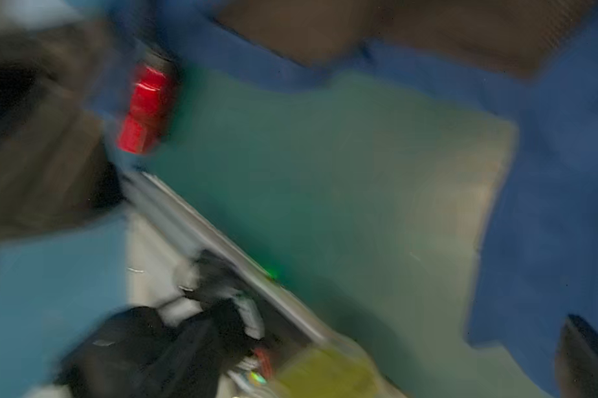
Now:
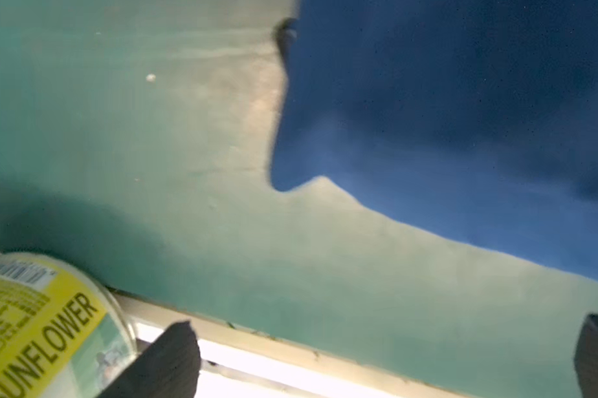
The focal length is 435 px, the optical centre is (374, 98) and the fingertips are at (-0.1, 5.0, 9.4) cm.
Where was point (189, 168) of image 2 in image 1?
[429, 317]
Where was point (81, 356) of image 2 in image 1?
out of view
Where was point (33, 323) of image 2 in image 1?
[348, 381]
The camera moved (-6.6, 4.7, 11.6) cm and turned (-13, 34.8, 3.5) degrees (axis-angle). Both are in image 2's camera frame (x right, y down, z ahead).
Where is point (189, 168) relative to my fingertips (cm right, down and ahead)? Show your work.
Match in image 1: (429, 317)
Lens distortion: small, but non-square pixels can throw off triangulation
Estimated depth ≈ 16.8 cm
Right of the camera ≈ -7.2 cm
Down from the camera ≈ 2.5 cm
Offset = (right, down, depth) - fingertips = (-7.2, 2.5, 16.8) - (-0.1, 5.0, 9.4) = (-7.1, -2.5, 7.4) cm
If I closed now, would that point be between the fingertips? no
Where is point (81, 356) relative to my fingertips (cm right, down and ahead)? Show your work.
Match in image 1: out of view, so can't triangulate
Estimated depth ≈ 17.1 cm
Right of the camera ≈ -11.5 cm
Down from the camera ≈ 9.6 cm
Offset = (right, down, depth) - fingertips = (-11.5, 9.6, 17.1) - (-0.1, 5.0, 9.4) = (-11.4, 4.6, 7.7) cm
If I closed now, would that point be between the fingertips? no
